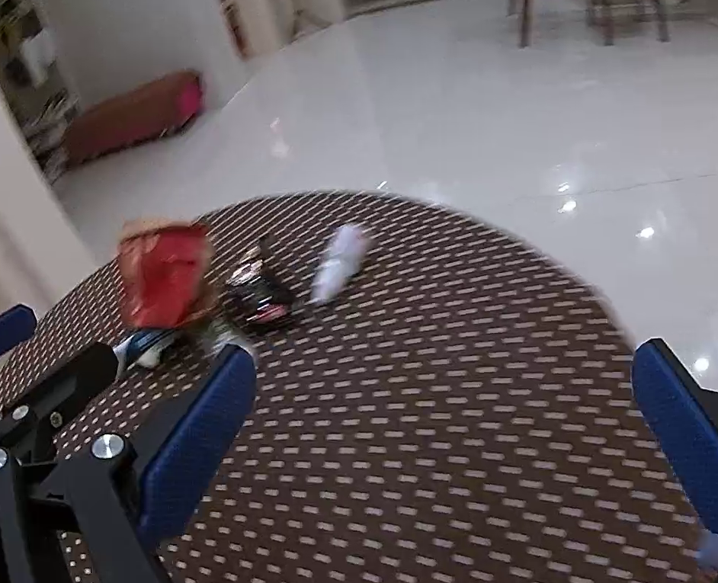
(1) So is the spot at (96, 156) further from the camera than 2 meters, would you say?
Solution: Yes.
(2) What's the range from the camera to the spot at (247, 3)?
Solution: Maybe 3.4 meters.
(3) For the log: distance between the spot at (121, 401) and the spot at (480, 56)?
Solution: They're about 2.6 meters apart.
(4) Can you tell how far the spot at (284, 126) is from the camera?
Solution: The spot at (284, 126) sits about 2.3 meters away.
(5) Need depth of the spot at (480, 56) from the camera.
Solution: Approximately 2.3 meters.
